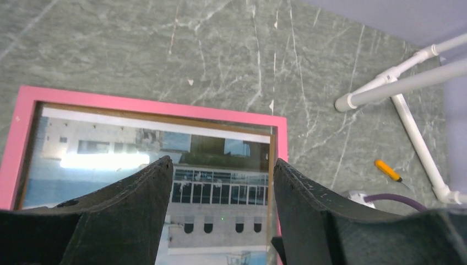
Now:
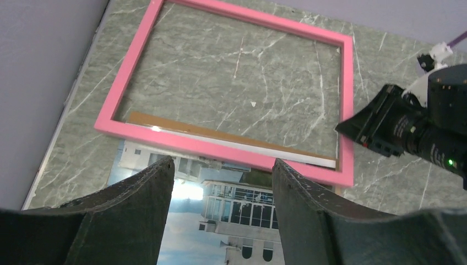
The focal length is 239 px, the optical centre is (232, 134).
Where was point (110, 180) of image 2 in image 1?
[32, 172]
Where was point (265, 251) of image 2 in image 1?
[205, 225]
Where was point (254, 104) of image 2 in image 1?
[191, 82]
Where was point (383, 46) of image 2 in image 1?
[317, 22]
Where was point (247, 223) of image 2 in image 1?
[188, 201]
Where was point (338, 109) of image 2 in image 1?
[274, 85]
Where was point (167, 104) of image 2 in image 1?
[93, 84]
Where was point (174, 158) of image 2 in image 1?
[108, 143]
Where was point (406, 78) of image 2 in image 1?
[335, 55]
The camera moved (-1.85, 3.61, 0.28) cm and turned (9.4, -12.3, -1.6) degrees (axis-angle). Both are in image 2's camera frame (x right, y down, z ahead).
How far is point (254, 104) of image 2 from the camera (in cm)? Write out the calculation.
Match in image 1: (191, 82)
Lens distortion: small
Corrected for the turn = (191, 82) rotated by (-9.4, 12.3, 1.6) degrees = (244, 122)
Shift in y = 122 - 104 = 18 px
Pixels from centre = 122 - 134 = -12 px
Depth = (focal length × move down - pixels from centre × move ahead) / shift = (239 × 3.61 - (-12) × 0.28) / 18 = (862.79 - (-3.36)) / 18 = 866.15 / 18 = 48.1 cm
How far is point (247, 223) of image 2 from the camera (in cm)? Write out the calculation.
Match in image 1: (188, 201)
Lens distortion: small
Corrected for the turn = (188, 201) rotated by (-9.4, 12.3, 1.6) degrees = (236, 244)
Shift in y = 244 - 223 = 21 px
Pixels from centre = 244 - 134 = 110 px
Depth = (focal length × move down - pixels from centre × move ahead) / shift = (239 × 3.61 - 110 × 0.28) / 21 = (862.79 - 30.8) / 21 = 831.99 / 21 = 39.6 cm
